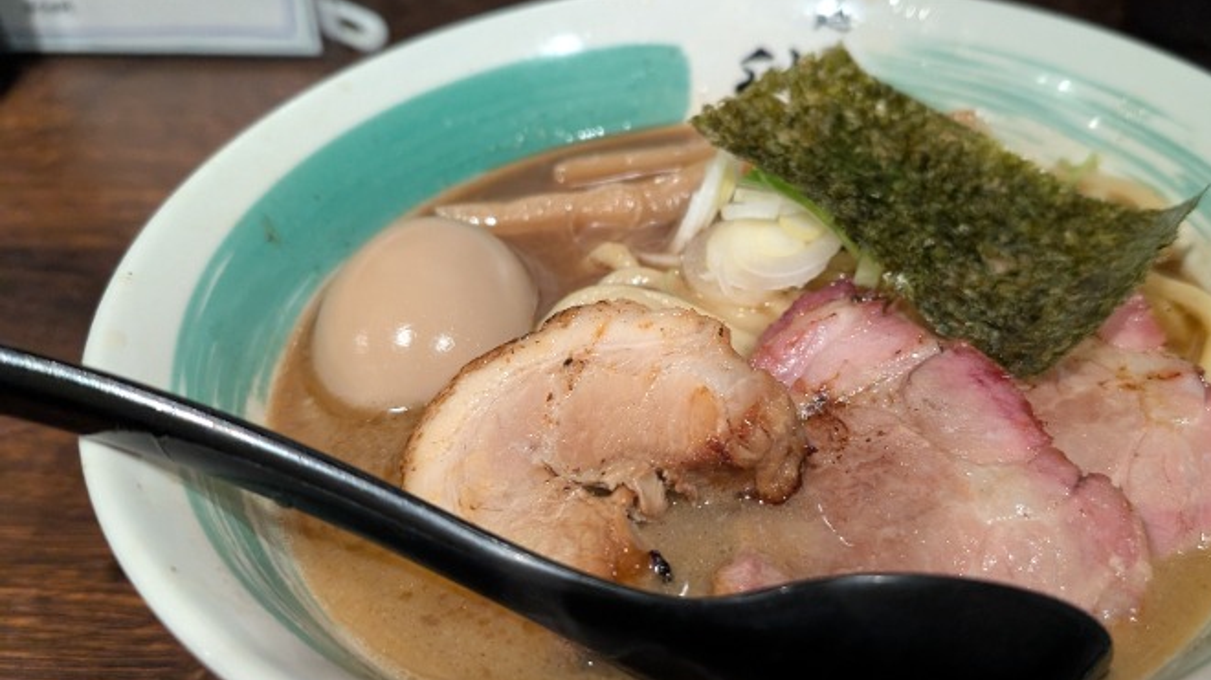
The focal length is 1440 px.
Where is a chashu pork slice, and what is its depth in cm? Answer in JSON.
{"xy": [936, 466], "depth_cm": 26.9}
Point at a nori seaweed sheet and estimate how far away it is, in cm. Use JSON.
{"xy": [944, 209], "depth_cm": 27.6}
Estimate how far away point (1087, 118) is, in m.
0.340
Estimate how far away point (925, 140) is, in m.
0.274
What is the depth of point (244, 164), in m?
0.318
